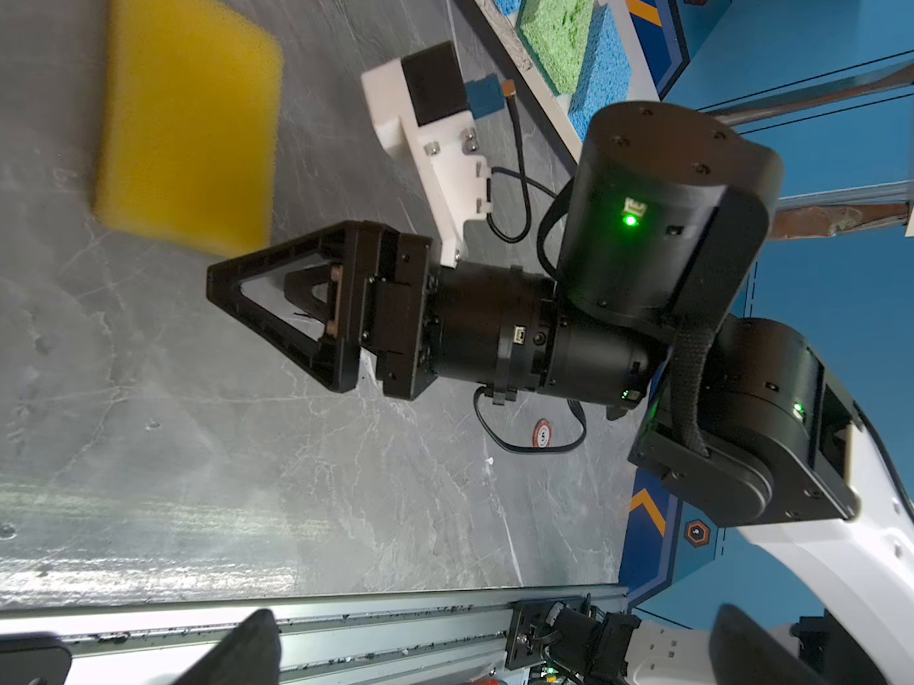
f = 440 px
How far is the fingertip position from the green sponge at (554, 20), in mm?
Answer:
~410 mm
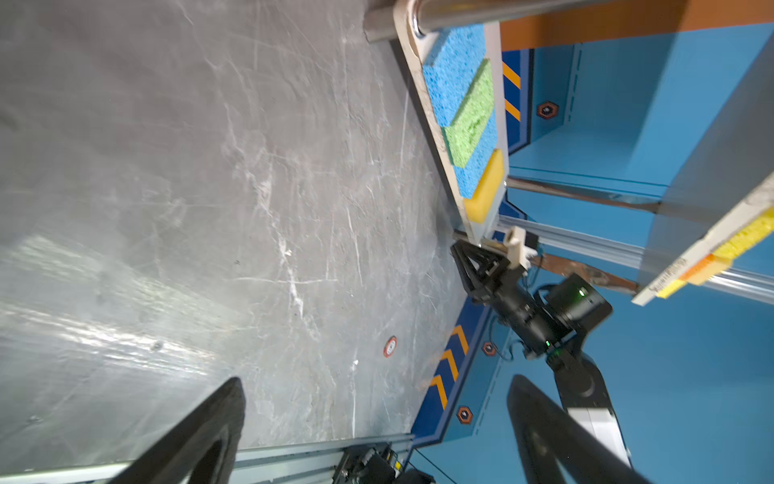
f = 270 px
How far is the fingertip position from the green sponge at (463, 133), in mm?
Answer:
~332 mm
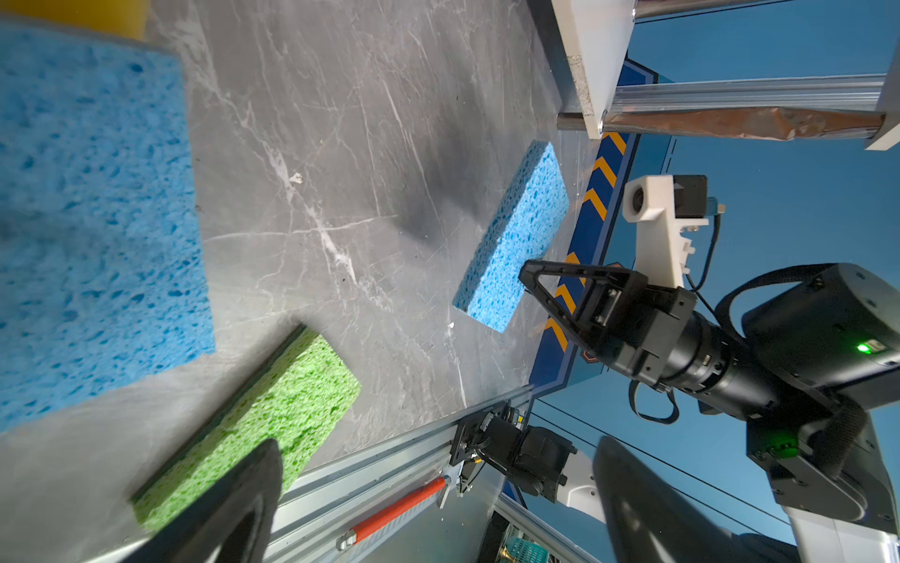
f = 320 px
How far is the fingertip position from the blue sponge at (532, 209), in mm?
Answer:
~172 mm
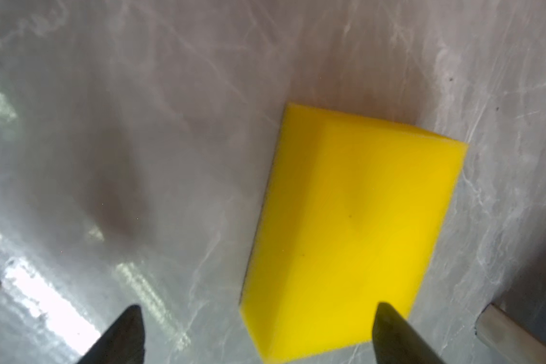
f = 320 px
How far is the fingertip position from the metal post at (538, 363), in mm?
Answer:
~224 mm
